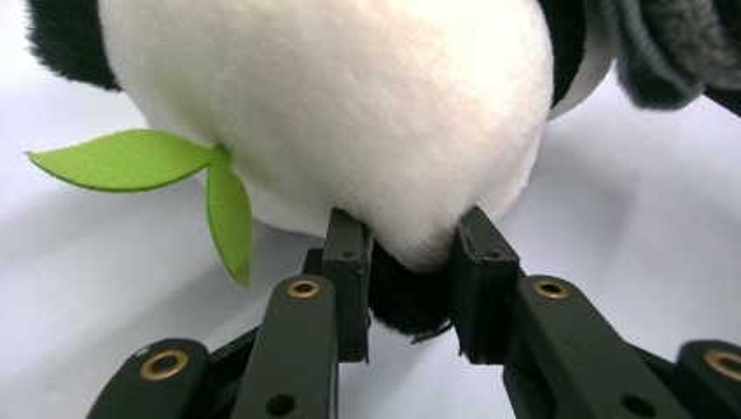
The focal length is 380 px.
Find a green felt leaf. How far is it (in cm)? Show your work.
Location: (228, 199)
Endpoints: (208, 216), (250, 216)
Apparent size = 250 − 208 = 42 px
Physical size ≈ 1.1 cm
Distance from the camera = focal length × physical size / apparent size = 380 × 1.1 / 42 = 10.0 cm
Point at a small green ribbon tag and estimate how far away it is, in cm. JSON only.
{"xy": [151, 156], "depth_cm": 8.3}
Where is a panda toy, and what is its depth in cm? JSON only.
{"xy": [374, 105], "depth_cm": 9.0}
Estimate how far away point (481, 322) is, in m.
0.07
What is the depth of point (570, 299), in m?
0.07
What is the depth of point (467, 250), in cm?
7.7
